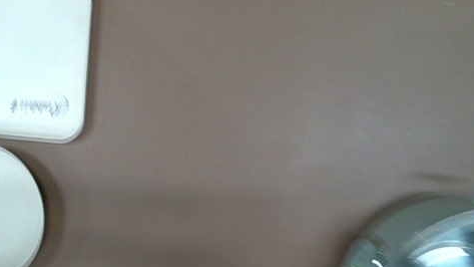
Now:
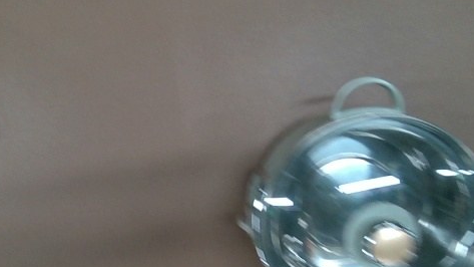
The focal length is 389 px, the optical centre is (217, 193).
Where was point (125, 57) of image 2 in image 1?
[250, 85]
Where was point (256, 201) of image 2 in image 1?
out of view
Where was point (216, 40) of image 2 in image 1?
[351, 91]
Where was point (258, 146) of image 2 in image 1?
[366, 210]
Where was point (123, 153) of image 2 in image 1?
[219, 181]
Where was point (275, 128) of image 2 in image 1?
[389, 196]
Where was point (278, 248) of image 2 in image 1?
out of view
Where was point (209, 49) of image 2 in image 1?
[341, 98]
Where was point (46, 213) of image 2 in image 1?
[118, 223]
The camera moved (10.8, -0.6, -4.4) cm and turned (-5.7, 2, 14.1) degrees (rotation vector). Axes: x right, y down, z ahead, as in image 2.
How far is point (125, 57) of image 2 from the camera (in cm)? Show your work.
Same point in image 1: (250, 85)
Lens distortion: small
Corrected for the turn = (250, 85) rotated by (5.7, -2, -14.1) degrees = (204, 39)
Disparity in x = 204 - 125 = 79 px
Pixels from centre = 204 - 217 = -13 px
Depth = (focal length * move right - pixels from centre * move ahead) / disparity = (389 * 10.8 - (-13) * (-4.4)) / 79 = (4201.2 - 57.2) / 79 = 4144 / 79 = 52.5 cm
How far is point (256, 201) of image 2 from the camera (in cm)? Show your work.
Same point in image 1: out of view, so can't triangulate
Depth by eye: about 45.6 cm
